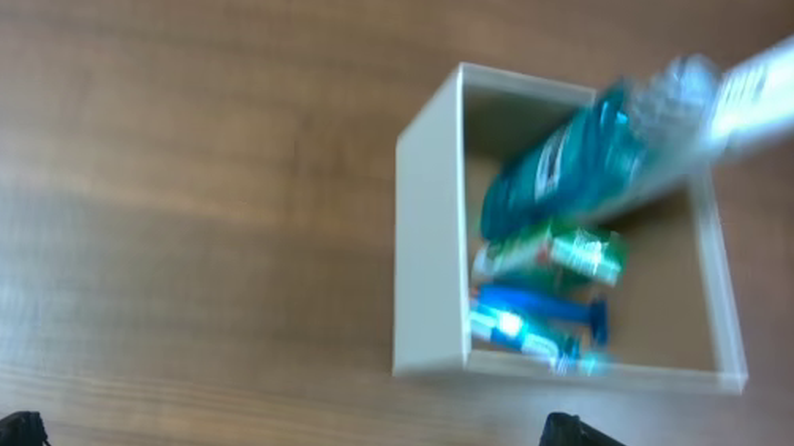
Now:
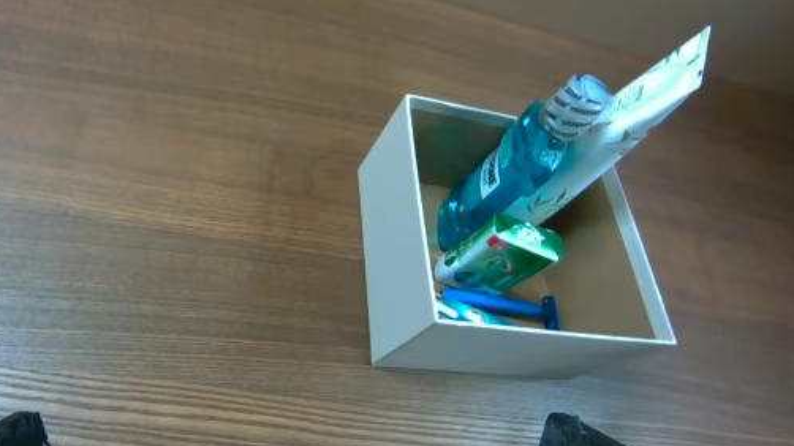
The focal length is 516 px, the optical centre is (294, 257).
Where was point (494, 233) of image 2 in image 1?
[548, 237]
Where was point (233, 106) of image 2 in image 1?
[258, 62]
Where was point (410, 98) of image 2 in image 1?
[463, 68]
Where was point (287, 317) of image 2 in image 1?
[305, 314]
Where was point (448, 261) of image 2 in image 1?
[490, 254]
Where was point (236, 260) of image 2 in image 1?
[253, 248]
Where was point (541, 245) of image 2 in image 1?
[602, 255]
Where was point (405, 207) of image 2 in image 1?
[445, 208]
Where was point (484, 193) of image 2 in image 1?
[541, 185]
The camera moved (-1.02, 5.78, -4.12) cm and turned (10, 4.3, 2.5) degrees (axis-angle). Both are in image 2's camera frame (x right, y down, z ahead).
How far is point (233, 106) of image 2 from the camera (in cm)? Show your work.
In image 1: (258, 62)
Lens distortion: small
Without the rotation = (258, 62) rotated by (-10, -4.3, -2.5) degrees = (215, 161)
Parallax in y = 161 - 106 = 55 px
Pixels from centre = 161 - 257 = -96 px
Depth = (focal length × move down - pixels from centre × move ahead) / parallax = (516 × 5.78 - (-96) × (-4.12)) / 55 = (2982.48 - 395.52) / 55 = 2586.96 / 55 = 47.0 cm
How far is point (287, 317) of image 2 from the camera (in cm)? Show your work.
In image 1: (305, 314)
Lens distortion: small
Without the rotation = (305, 314) rotated by (-10, -4.3, -2.5) degrees = (270, 408)
Parallax in y = 408 - 317 = 91 px
Pixels from centre = 408 - 257 = 151 px
Depth = (focal length × move down - pixels from centre × move ahead) / parallax = (516 × 5.78 - 151 × (-4.12)) / 91 = (2982.48 - (-622.12)) / 91 = 3604.6 / 91 = 39.6 cm
